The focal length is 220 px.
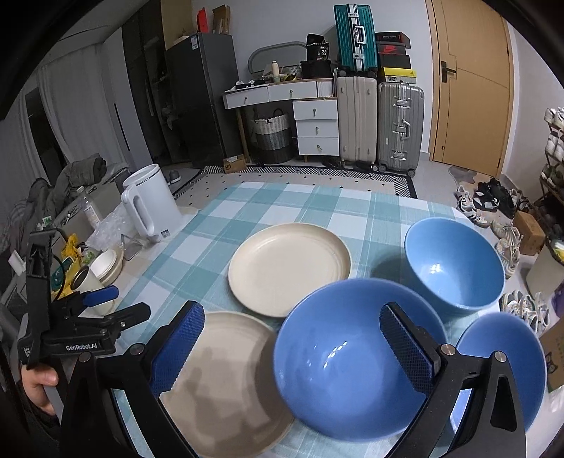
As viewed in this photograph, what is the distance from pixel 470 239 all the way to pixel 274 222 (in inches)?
15.14

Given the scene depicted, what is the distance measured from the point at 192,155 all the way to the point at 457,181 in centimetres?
264.1

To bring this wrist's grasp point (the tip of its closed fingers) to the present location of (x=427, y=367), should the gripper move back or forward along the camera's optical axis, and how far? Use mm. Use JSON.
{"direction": "back", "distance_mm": 71}

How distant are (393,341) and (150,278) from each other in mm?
447

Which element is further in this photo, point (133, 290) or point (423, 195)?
point (423, 195)

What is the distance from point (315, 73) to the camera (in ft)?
4.06

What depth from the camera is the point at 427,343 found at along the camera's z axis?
67 mm

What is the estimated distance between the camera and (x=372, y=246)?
378 millimetres

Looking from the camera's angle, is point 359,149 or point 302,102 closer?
point 302,102

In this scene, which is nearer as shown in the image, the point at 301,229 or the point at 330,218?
the point at 301,229

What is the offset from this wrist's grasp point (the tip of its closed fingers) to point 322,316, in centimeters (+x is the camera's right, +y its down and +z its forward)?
(3.2, 4.3, 9.7)

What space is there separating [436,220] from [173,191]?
6.823ft

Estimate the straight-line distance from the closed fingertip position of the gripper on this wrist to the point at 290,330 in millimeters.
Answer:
85

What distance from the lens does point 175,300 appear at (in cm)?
33.1

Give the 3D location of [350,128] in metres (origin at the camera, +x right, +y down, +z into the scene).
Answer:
(0.441, -0.881, 1.432)

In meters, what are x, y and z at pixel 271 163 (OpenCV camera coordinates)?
(-0.190, -0.735, 1.868)

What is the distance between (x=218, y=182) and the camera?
68.67 inches

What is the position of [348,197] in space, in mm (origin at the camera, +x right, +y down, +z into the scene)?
(137, -114, 508)

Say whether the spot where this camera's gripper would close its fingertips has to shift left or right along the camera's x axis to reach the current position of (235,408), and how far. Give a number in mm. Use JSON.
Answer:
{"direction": "left", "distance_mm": 68}

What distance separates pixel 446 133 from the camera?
1.49 meters

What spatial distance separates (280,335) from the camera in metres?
0.19

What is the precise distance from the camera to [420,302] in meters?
0.19

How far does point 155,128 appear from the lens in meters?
1.99

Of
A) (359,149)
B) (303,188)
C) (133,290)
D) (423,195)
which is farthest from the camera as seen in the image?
(359,149)

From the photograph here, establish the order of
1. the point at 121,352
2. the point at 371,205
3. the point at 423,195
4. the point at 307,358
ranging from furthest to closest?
the point at 423,195 > the point at 371,205 > the point at 121,352 > the point at 307,358

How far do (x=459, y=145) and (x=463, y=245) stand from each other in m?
2.10

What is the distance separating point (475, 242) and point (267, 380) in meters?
0.36
